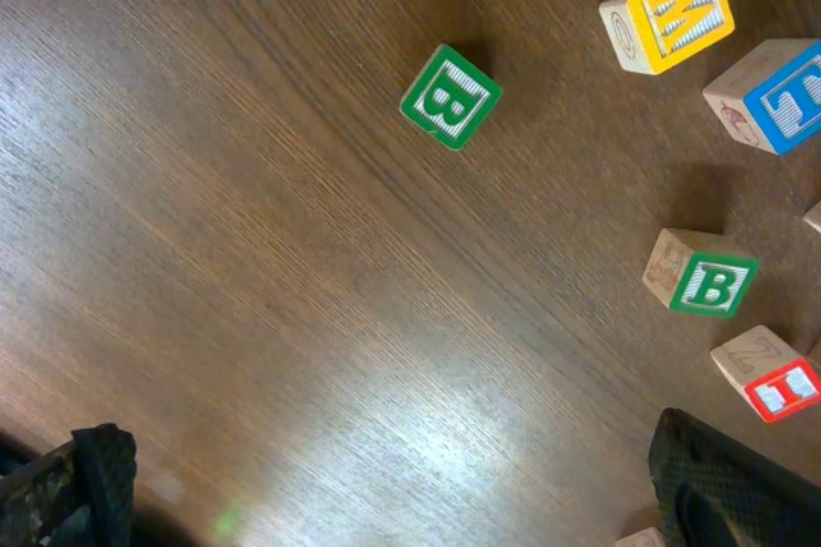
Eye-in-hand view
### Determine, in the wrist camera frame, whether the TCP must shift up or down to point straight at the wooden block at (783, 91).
Direction: up.

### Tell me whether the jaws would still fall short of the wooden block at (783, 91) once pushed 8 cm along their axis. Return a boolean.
True

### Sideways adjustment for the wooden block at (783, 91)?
Looks like 15 cm to the right.

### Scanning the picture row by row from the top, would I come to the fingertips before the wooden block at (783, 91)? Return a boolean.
False.

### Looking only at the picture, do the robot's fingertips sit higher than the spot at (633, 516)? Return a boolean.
True.

